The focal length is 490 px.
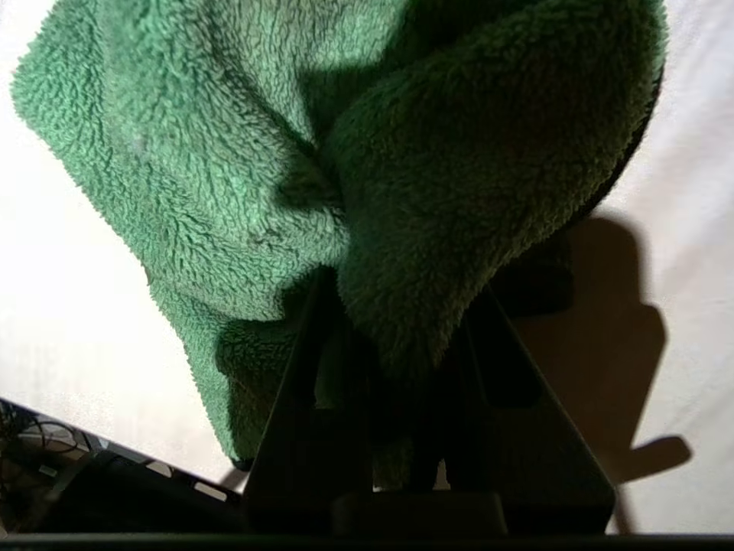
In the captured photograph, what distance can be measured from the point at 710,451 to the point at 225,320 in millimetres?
155

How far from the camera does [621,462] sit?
160 millimetres

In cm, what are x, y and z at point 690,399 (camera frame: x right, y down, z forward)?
(9.8, 3.7, 14.9)

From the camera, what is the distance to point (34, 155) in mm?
147

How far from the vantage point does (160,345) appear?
0.165 m

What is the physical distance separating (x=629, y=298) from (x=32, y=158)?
181mm

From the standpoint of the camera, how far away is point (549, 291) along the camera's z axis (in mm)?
139

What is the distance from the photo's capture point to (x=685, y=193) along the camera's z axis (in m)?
0.130

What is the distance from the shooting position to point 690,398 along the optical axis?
14.9cm

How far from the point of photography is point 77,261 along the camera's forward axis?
157mm

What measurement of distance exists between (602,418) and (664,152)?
0.268 ft

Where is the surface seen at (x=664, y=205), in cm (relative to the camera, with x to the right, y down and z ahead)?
(7.9, -1.9, 13.2)

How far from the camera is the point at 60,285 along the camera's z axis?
16.1cm

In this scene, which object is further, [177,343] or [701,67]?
[177,343]

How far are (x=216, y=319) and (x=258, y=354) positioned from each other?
0.062 ft

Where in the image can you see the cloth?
[297,153]

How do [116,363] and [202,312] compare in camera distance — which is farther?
[116,363]
